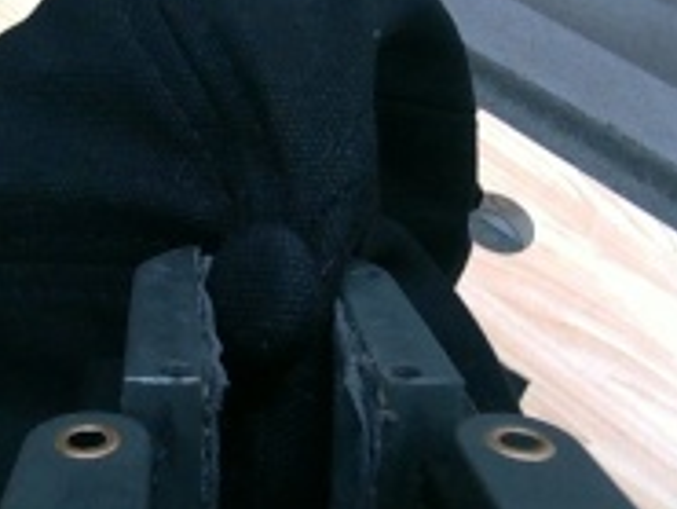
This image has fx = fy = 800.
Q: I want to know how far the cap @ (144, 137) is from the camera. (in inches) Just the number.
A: 4.3
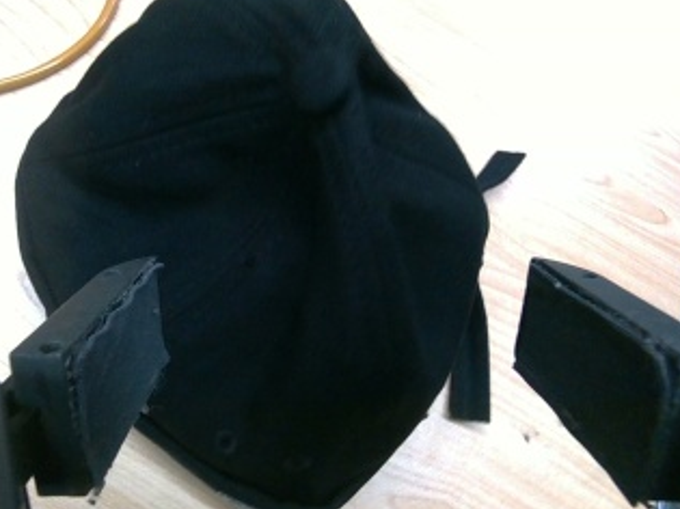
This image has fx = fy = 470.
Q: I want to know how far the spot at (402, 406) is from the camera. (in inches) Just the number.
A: 6.6
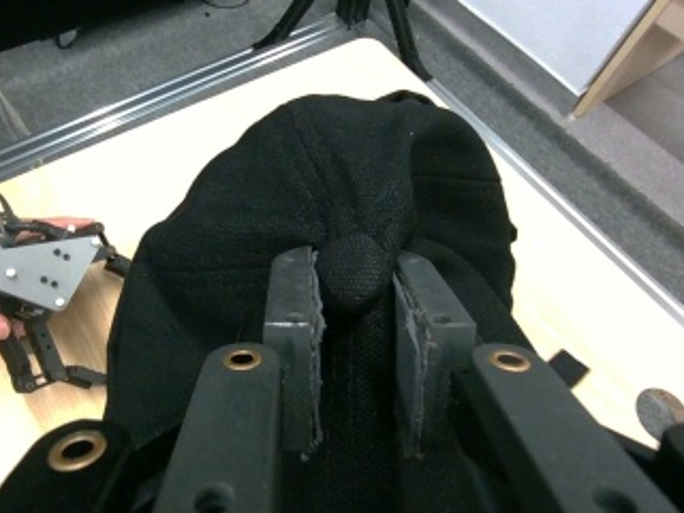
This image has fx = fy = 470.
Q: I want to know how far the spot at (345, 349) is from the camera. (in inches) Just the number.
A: 3.7
